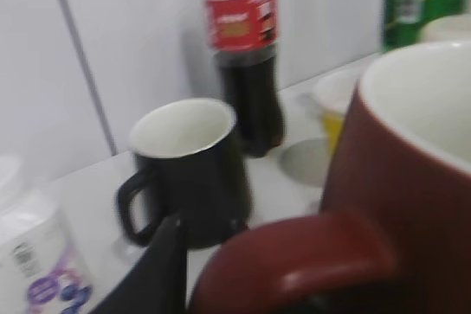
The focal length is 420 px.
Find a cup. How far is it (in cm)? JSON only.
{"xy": [185, 144], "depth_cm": 35.3}
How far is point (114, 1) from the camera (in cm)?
40.4
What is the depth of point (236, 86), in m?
0.380
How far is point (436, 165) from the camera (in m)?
0.071
